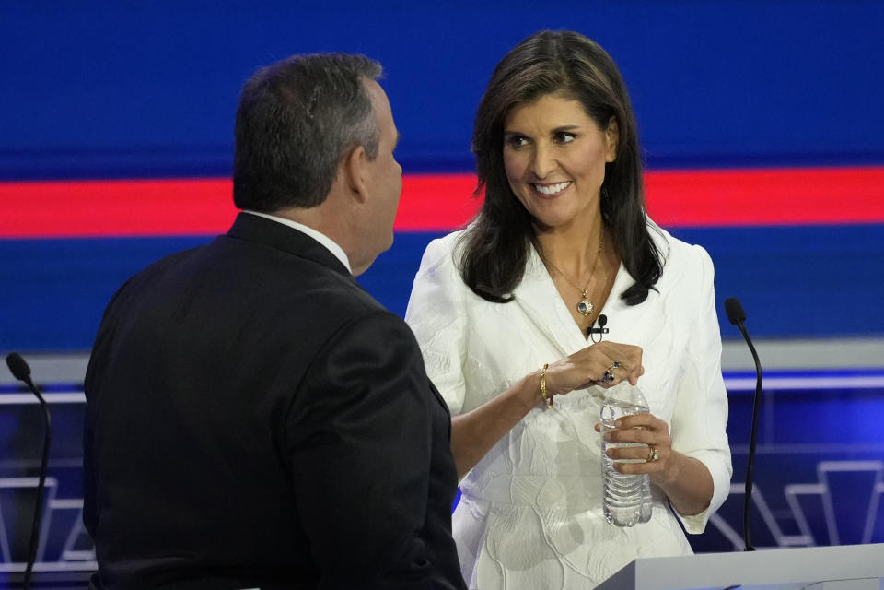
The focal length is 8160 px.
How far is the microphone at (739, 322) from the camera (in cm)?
1109.9
